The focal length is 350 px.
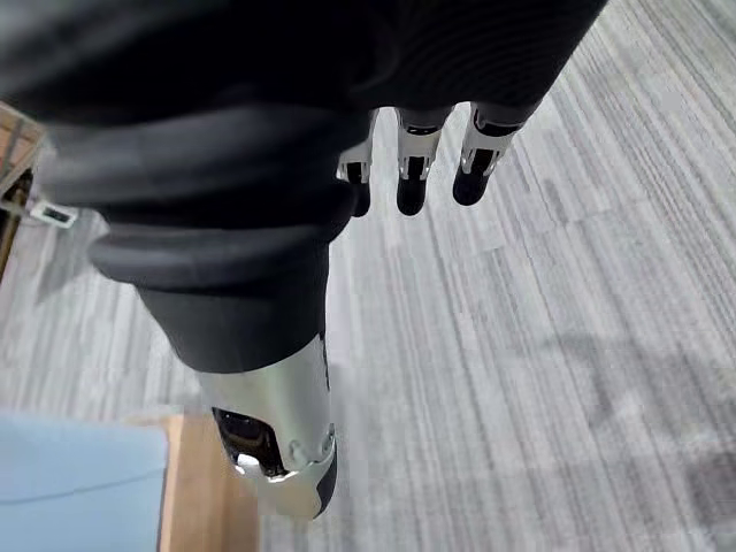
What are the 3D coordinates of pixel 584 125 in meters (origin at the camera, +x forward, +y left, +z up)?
(0.610, -0.395, 0.284)

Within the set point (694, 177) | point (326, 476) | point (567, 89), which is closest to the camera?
point (326, 476)

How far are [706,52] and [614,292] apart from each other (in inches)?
16.90

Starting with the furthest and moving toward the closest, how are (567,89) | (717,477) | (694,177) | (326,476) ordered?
(567,89), (694,177), (717,477), (326,476)

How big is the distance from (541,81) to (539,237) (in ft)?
1.929

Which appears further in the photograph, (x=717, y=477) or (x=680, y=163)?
(x=680, y=163)

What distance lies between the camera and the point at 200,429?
65.7 centimetres

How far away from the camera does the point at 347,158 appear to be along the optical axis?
0.113 m

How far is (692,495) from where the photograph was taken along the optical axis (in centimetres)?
40.8

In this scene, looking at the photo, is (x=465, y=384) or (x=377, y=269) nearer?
(x=465, y=384)

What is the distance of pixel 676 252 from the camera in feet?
1.608

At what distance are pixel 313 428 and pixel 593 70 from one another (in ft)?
2.704

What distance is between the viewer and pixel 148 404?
1.042 m

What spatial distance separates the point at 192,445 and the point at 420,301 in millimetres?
498

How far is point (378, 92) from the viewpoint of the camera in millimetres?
53

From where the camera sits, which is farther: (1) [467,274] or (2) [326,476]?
(1) [467,274]

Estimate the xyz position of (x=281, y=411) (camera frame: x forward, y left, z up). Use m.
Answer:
(0.070, 0.016, -0.025)

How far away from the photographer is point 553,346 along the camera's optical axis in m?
0.534

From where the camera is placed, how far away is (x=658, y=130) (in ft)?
1.796

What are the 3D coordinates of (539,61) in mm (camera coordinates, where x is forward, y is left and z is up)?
(63, -33, 41)

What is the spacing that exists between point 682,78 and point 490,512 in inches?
29.41

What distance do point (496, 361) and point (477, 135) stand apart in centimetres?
50.1

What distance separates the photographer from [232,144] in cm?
4.3
